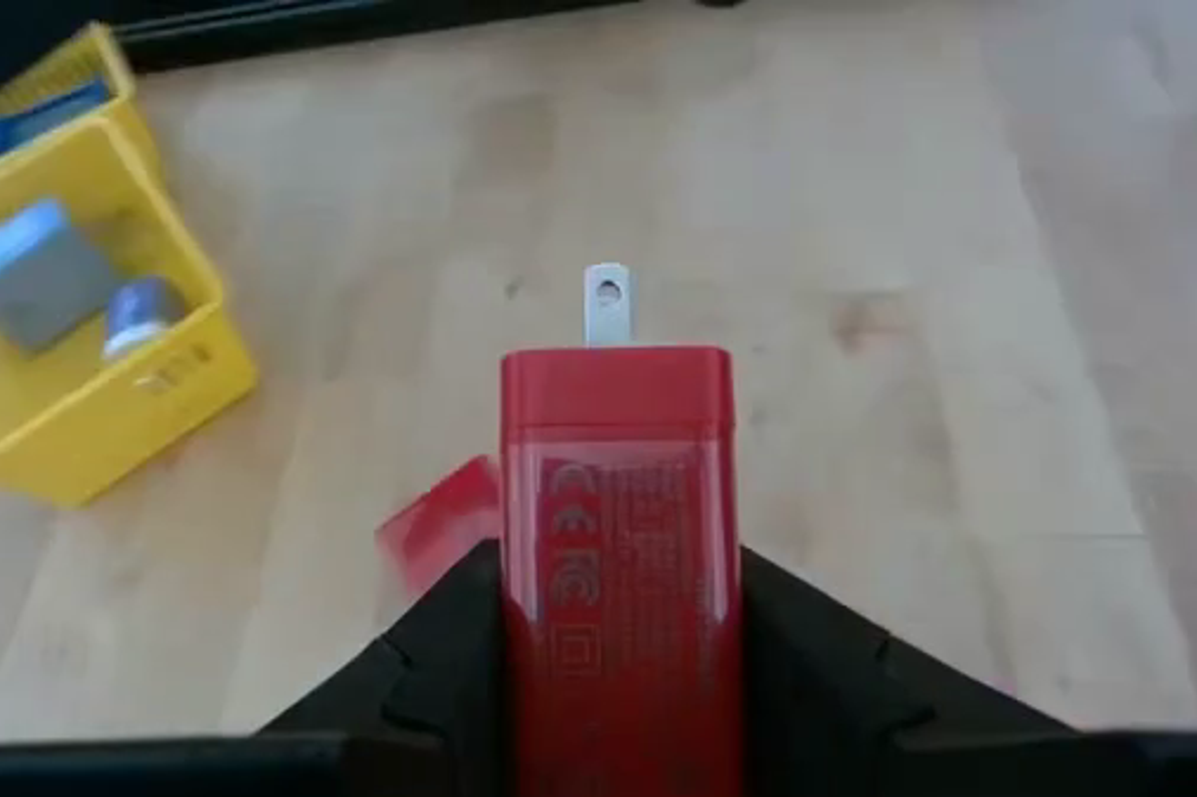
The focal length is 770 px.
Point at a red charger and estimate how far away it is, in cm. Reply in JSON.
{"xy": [623, 556], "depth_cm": 8.5}
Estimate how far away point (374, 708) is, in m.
0.062
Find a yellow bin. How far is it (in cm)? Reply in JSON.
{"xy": [39, 424], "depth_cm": 25.2}
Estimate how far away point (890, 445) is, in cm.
24.4
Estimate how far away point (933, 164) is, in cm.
29.6
